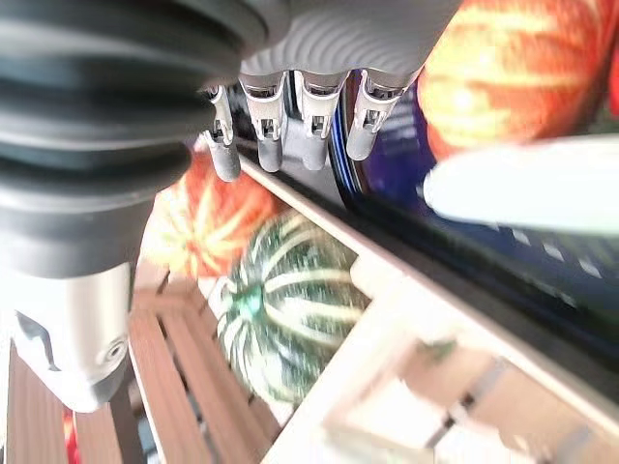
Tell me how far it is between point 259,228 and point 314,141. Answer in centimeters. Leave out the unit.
25.8
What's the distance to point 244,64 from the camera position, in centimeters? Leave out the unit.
7.9
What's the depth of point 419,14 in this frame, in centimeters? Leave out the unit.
6.8
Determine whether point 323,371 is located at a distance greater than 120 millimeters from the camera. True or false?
true
